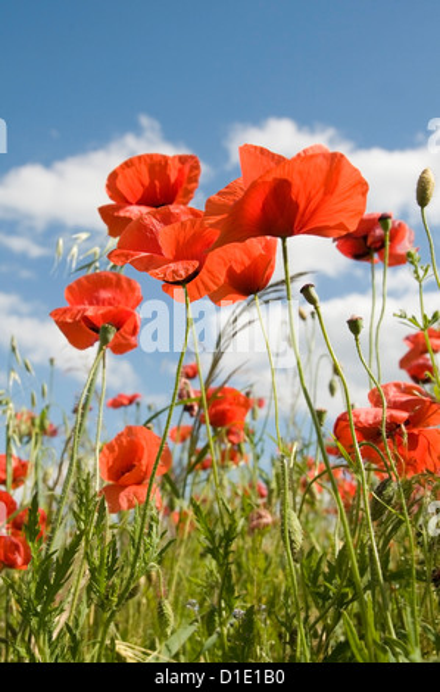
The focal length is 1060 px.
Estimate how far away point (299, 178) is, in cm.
47.9
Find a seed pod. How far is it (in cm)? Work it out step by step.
Position in the image: (293, 532)
Endpoints: (290, 508), (296, 555)
Span in the image = sqrt((296 - 290)^2 + (555 - 508)^2) = 47 px
Real span: about 2.3 cm
Distance from the camera = focal length * real span / span in the image = 1060 * 2.3 / 47 = 51.9 cm
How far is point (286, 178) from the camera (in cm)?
47.7
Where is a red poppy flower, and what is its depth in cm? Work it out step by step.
Position in the image: (289, 196)
Endpoints: (205, 209), (367, 186)
Span in the image = sqrt((367 - 205)^2 + (209 - 186)^2) = 164 px
Real span: about 7.5 cm
Distance from the camera = focal length * real span / span in the image = 1060 * 7.5 / 164 = 48.5 cm
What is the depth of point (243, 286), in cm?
58.9
